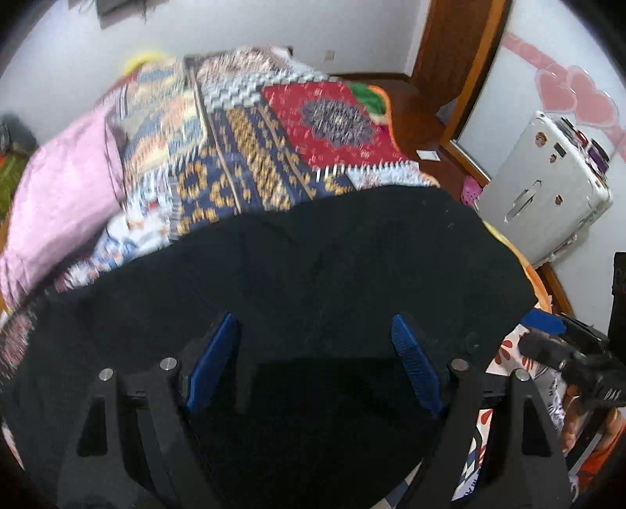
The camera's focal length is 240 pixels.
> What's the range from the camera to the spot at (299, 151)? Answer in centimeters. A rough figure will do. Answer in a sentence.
In camera coordinates, the spot at (299, 151) has a depth of 27 centimeters.
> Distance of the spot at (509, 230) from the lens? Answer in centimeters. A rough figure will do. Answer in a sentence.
In camera coordinates, the spot at (509, 230) has a depth of 67 centimeters.
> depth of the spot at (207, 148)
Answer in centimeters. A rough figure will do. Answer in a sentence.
Measured from the camera, the spot at (207, 148) is 24 centimeters away.
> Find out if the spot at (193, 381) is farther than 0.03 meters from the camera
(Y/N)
Y
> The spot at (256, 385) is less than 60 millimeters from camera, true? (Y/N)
N
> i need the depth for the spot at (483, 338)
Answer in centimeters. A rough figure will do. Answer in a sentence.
From the viewpoint of this photo, the spot at (483, 338) is 13 centimeters away.
